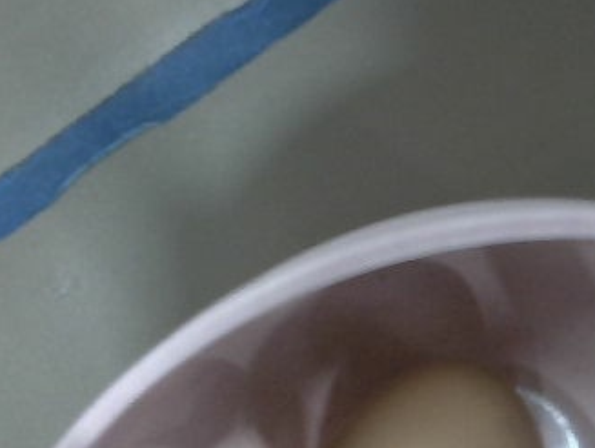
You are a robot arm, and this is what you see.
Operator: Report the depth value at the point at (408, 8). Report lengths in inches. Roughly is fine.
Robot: Somewhere near 6 in.
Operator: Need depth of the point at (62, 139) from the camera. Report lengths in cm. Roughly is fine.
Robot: I'd estimate 17 cm.
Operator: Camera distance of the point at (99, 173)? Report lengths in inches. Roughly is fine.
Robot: Roughly 7 in.
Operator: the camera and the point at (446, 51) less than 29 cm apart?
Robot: yes
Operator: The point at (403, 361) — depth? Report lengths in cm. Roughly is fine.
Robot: I'd estimate 16 cm.
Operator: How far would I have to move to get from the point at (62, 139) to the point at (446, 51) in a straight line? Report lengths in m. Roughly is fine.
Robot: approx 0.07 m
